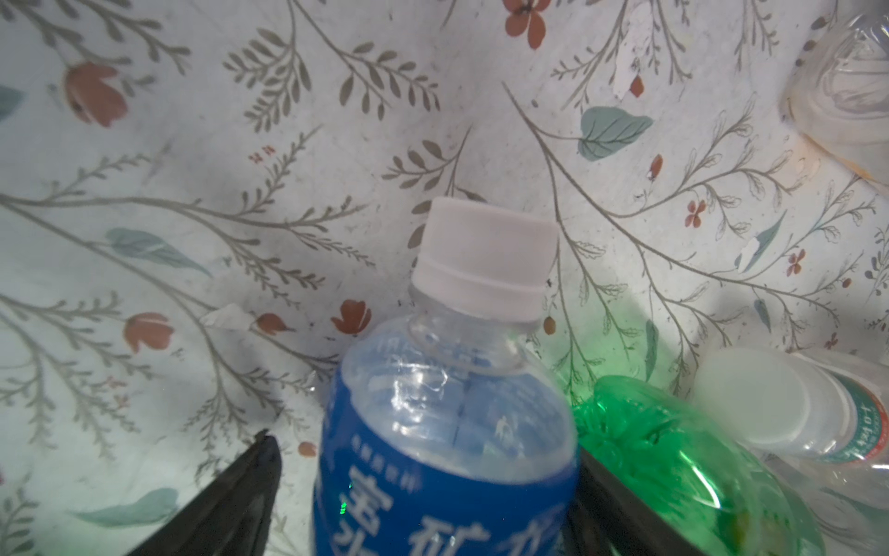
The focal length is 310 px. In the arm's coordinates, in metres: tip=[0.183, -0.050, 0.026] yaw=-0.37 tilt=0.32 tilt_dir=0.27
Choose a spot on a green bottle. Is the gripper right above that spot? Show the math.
Green bottle: pixel (708, 487)
Spot straight below the gripper: (398, 402)
Offset right in the image ~ 0.085 m
Offset up in the image ~ -0.010 m
Image right, in the arm's axes = (cos(yaw), sin(yaw)) = (cos(-0.37), sin(-0.37)) = (0.932, -0.362)
Image up, in the arm's axes = (-sin(yaw), cos(yaw)) = (0.362, 0.932)
Move = offset right * image right + offset up * image up = 0.085 * (0.932, -0.362) + (-0.010) * (0.362, 0.932) = (0.076, -0.040) m
New position = tip + move = (0.183, -0.050) + (0.076, -0.040) = (0.259, -0.090) m
Distance to move = sqrt(0.076**2 + (-0.040)**2) = 0.086 m
Lined up (within 0.02 m)? 0.086 >= 0.02, so no
